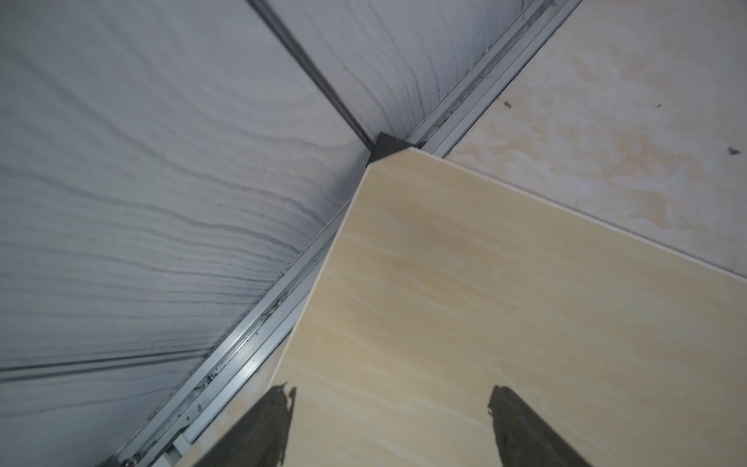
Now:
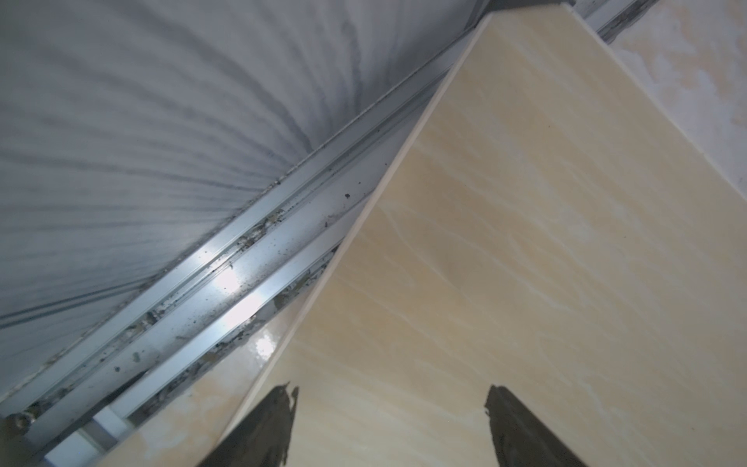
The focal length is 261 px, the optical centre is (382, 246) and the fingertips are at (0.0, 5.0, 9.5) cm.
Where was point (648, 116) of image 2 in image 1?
[486, 184]
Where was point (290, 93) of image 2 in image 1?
[267, 228]
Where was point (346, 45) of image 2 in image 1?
[291, 202]
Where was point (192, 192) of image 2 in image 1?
[227, 284]
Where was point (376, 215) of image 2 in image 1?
[324, 277]
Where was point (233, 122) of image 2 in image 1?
[241, 246]
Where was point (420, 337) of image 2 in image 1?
[361, 348]
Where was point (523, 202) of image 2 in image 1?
[412, 251]
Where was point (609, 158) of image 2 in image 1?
[463, 214]
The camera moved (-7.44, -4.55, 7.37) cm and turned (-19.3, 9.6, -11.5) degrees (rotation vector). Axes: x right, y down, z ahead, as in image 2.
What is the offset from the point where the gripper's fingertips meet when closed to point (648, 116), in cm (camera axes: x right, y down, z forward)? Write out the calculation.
Match in image 1: (486, 184)
Lens distortion: small
With the camera's turn undone = (486, 184) rotated by (19.3, -9.6, 11.5) degrees = (468, 107)
Shift in x = 468 - 648 = -180 px
Pixels from centre = 468 - 382 = 86 px
Depth = (focal length * move right - pixels from centre * move ahead) / shift = (261 * (-7.44) - 86 * 7.37) / (-180) = (-1941.84 - 633.82) / (-180) = -2575.66 / (-180) = 14.3 cm
Right of the camera: about 14.5 cm
Down from the camera: about -6.7 cm
From the fingertips = (right, down, depth) - fingertips = (14.5, -6.7, 14.3) - (0.0, 5.0, 9.5) = (14.5, -11.7, 4.8) cm
Between the fingers? no
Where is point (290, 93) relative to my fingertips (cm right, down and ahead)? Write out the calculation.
Match in image 1: (267, 228)
Lens distortion: small
With the camera's turn undone = (267, 228) rotated by (19.3, -9.6, 11.5) degrees = (211, 94)
Shift in x = 211 - 290 = -79 px
Pixels from centre = 211 - 382 = -171 px
Depth = (focal length * move right - pixels from centre * move ahead) / shift = (261 * (-7.44) - (-171) * 7.37) / (-79) = (-1941.84 - (-1260.27)) / (-79) = -681.57 / (-79) = 8.6 cm
Right of the camera: about -3.0 cm
Down from the camera: about -4.8 cm
From the fingertips = (right, down, depth) - fingertips = (-3.0, -4.8, 8.6) - (0.0, 5.0, 9.5) = (-3.0, -9.8, -0.9) cm
Between the fingers? no
